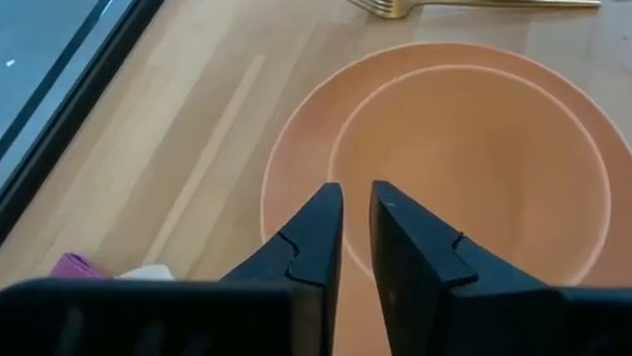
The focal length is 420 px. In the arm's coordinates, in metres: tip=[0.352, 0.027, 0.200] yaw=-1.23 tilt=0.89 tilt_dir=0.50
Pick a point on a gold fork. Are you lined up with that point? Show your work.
Gold fork: pixel (476, 3)
Where the gripper would land if lowered straight down: (384, 307)
Offset right in the picture ≈ 0.104 m
Offset up in the picture ≈ 0.253 m
Picture right, in the arm's axes = (cos(yaw), sin(yaw)) = (cos(-1.23), sin(-1.23)) = (0.334, -0.942)
Picture up, in the arm's axes = (-sin(yaw), cos(yaw)) = (0.942, 0.334)
Move = offset right × picture right + offset up × picture up = 0.104 × (0.334, -0.942) + 0.253 × (0.942, 0.334) = (0.273, -0.013) m
Goal = tip + move = (0.352, 0.027) + (0.273, -0.013) = (0.625, 0.014) m
Length of the move = √(0.273² + (-0.013)²) = 0.273 m
Lined up (within 0.02 m)? 0.273 ≥ 0.02, so no
